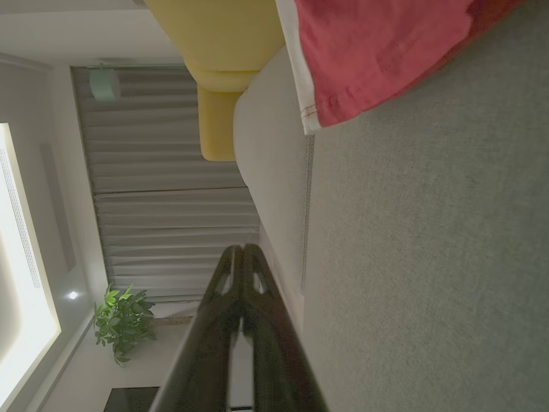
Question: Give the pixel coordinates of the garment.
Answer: 378,39

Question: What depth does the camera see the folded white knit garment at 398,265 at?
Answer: not found

